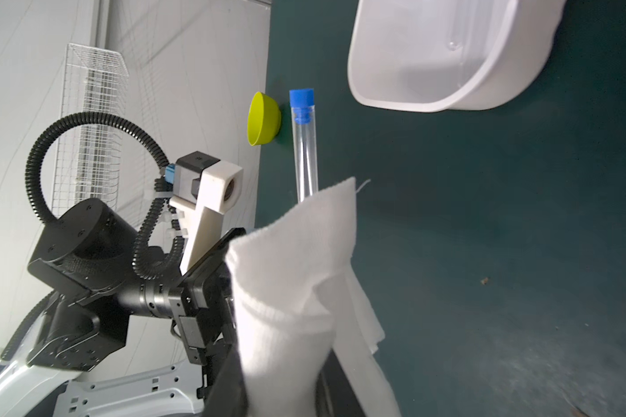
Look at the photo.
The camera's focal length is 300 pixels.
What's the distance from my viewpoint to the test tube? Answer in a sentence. The depth of the test tube is 6.9 inches.
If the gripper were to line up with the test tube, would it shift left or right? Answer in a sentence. In this image, the test tube sits on the gripper's right.
